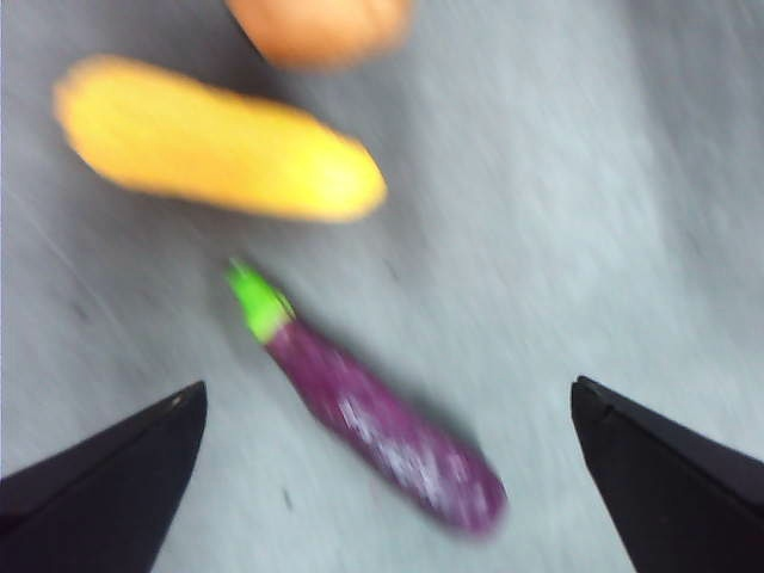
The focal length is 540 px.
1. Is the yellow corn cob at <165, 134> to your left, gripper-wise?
yes
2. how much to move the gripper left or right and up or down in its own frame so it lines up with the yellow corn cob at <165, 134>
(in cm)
9.2 to the left, 5.2 up
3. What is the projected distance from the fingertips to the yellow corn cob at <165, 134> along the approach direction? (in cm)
11.5
